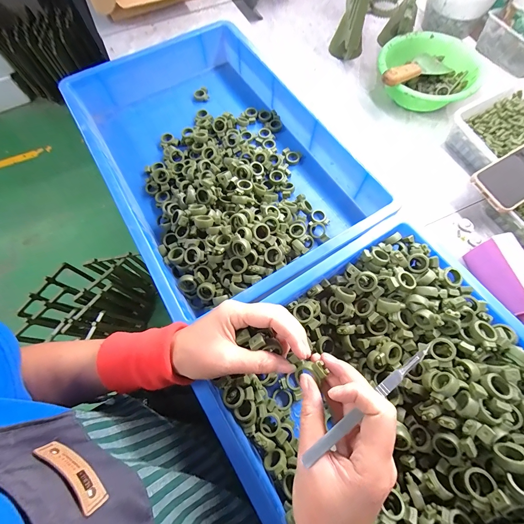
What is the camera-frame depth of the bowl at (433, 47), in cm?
57.1
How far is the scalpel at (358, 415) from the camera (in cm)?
21.7
